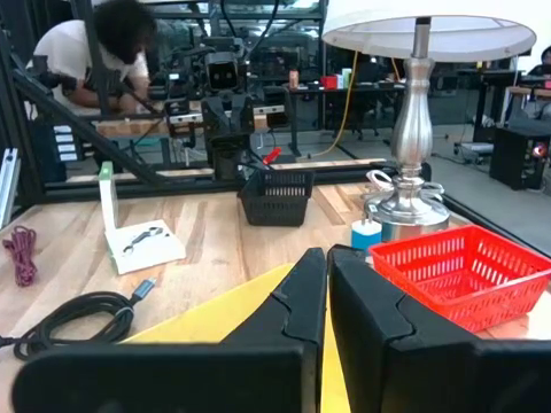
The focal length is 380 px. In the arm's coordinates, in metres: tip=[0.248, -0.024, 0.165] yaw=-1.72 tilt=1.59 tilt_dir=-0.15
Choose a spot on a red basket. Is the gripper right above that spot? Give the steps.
Red basket: pixel (474, 275)
Where the gripper would land: below the image
Gap right in the image ≈ 0.192 m
Gap up in the image ≈ 0.292 m
Image right, in the arm's axes = (cos(yaw), sin(yaw)) = (cos(-1.72), sin(-1.72)) = (-0.149, -0.989)
Image up, in the arm's axes = (-sin(yaw), cos(yaw)) = (0.989, -0.149)
Move = gap right · image right + gap up · image up = 0.192 · (-0.149, -0.989) + 0.292 · (0.989, -0.149) = (0.260, -0.233) m
Goal = tip + move = (0.248, -0.024) + (0.260, -0.233) = (0.508, -0.257) m
Length of the move = √(0.260² + (-0.233)²) = 0.349 m
Lined up (within 0.02 m)? 0.349 ≥ 0.02, so no
